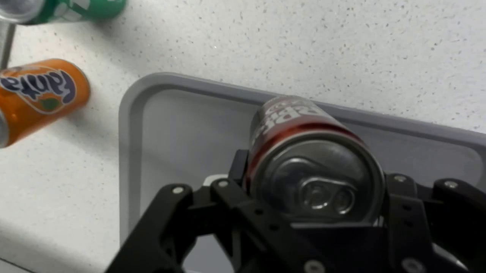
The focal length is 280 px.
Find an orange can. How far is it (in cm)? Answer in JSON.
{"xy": [44, 86], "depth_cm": 23.8}
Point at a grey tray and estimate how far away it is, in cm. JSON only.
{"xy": [186, 114], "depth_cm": 29.8}
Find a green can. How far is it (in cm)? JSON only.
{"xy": [21, 11], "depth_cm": 16.8}
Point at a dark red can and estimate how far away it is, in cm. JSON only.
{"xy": [314, 173], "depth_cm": 12.7}
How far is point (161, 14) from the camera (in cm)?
26.1
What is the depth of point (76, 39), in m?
0.28
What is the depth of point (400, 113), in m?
0.28
